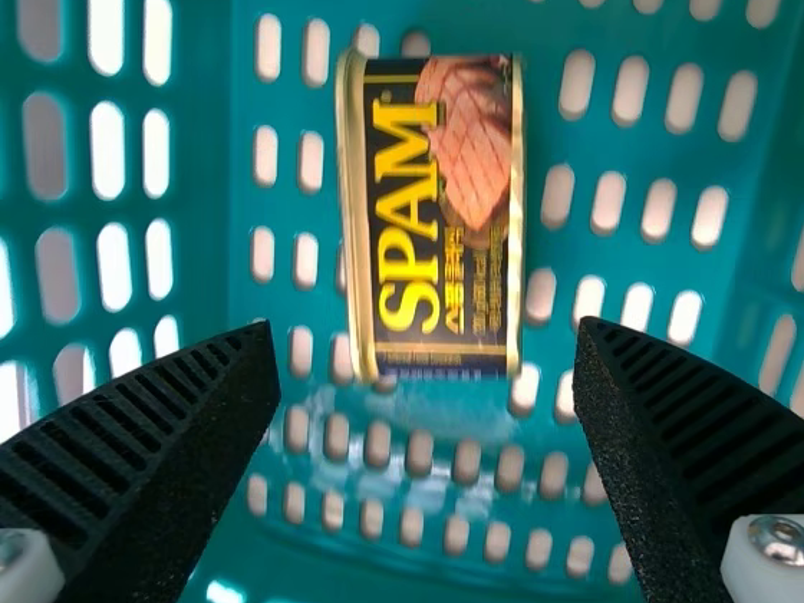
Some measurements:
**Question:** From end to end, how long is the can? [cm] Roughly is fine. Write numbers in words.
**Answer:** nine centimetres

**Question:** Does the can measure wider than 2.5 centimetres across?
**Answer:** yes

**Question:** Estimate depth: the can. [cm] Roughly is fine. Write numbers in words.
**Answer:** fifteen centimetres

